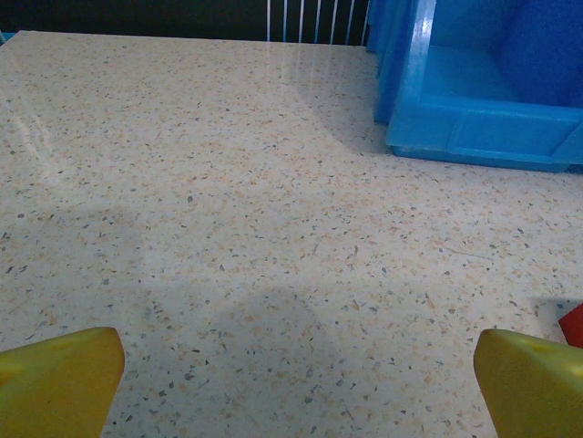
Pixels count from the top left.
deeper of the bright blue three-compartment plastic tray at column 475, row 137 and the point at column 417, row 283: bright blue three-compartment plastic tray at column 475, row 137
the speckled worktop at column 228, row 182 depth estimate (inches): 9.4
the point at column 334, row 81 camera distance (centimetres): 34.0
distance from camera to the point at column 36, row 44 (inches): 14.2
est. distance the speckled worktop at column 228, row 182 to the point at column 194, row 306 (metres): 0.091
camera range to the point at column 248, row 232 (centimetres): 21.2
